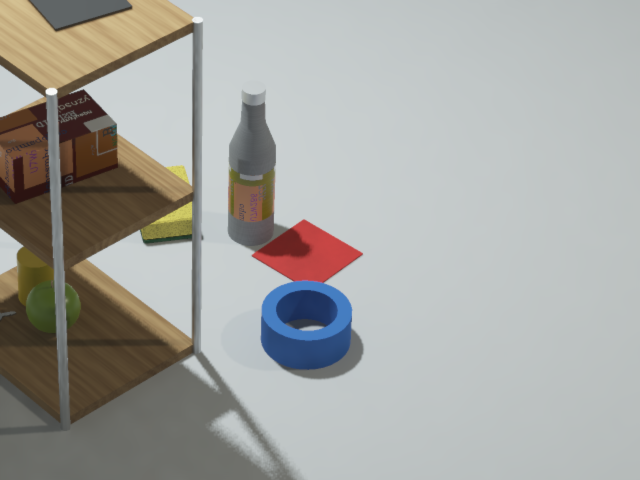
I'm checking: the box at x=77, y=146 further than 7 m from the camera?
No
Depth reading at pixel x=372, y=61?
3.53 m
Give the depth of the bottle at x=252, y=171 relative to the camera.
3.12 m
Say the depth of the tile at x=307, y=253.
3.19 m
